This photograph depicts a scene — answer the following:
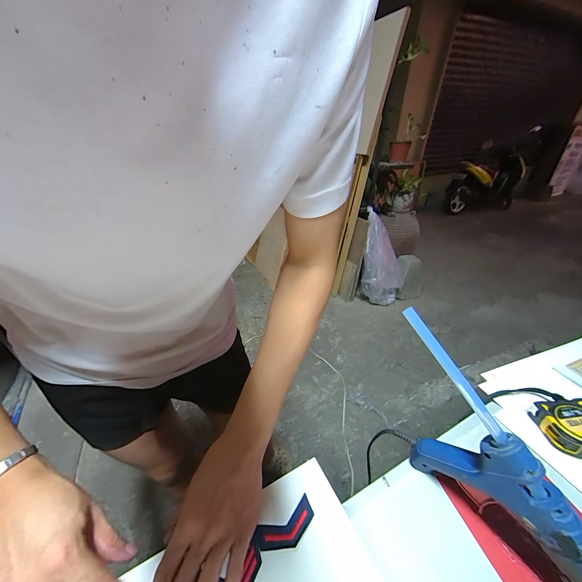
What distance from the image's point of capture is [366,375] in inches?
52.91

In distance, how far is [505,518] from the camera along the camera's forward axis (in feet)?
0.94

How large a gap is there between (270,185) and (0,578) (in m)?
0.38

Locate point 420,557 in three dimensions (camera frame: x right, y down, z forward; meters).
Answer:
(0.139, 0.287, 0.267)

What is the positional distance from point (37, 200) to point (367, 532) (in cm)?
43.8

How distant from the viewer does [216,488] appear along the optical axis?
256 millimetres

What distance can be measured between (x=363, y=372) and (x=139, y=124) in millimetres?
1387

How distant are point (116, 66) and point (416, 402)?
4.751ft

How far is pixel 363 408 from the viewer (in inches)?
45.80

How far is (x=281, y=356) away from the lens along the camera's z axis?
31.1 cm

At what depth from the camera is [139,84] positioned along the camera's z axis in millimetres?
136

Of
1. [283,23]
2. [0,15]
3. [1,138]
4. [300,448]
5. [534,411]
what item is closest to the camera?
[0,15]

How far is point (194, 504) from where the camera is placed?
0.25m

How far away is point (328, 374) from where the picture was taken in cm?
132.6

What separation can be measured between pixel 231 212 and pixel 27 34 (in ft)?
0.44

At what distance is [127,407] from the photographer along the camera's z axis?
0.40 metres

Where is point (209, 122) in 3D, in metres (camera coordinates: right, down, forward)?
(-0.055, -0.114, 0.168)

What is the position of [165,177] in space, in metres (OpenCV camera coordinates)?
(-0.086, -0.078, 0.170)

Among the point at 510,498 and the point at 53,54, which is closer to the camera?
the point at 53,54

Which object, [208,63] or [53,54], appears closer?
[53,54]

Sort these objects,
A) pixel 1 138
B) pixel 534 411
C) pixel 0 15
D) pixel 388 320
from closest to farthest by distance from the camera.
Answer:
pixel 0 15 → pixel 1 138 → pixel 534 411 → pixel 388 320

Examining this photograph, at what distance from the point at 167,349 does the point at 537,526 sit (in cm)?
44.8

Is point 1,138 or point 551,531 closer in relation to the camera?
point 1,138
